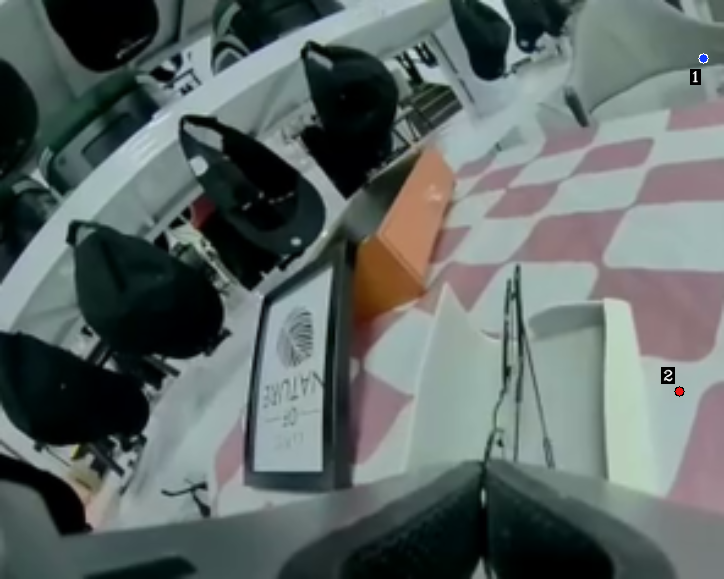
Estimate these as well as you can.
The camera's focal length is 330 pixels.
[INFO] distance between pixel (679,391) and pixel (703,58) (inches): 40.5
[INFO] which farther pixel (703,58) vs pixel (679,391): pixel (703,58)
